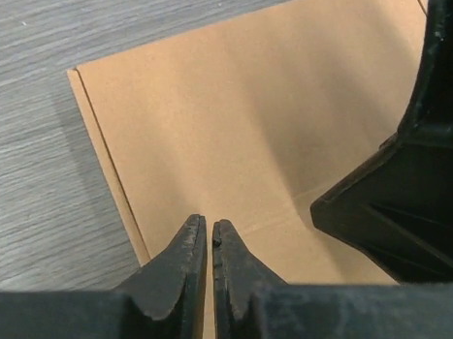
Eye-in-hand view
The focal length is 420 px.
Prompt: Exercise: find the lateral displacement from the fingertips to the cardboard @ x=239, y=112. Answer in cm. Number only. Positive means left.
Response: -1.5

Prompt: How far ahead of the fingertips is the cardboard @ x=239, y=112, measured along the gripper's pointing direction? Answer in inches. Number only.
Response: 3.0

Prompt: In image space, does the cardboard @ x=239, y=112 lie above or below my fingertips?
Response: above

